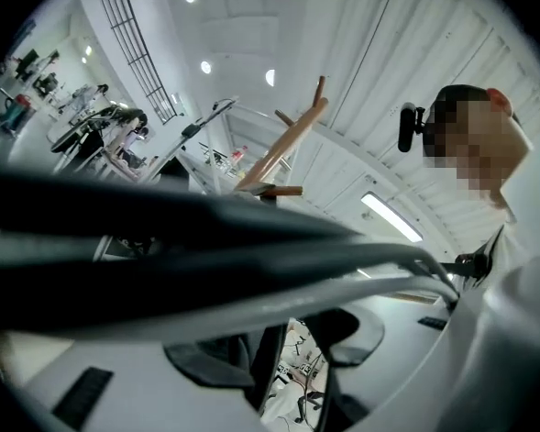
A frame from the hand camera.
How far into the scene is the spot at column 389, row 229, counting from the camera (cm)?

226.4 centimetres

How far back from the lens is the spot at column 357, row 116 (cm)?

119.9 centimetres

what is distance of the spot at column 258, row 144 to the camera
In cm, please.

100.0 centimetres

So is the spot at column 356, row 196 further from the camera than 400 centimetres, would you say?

no

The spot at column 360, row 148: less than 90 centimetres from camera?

no

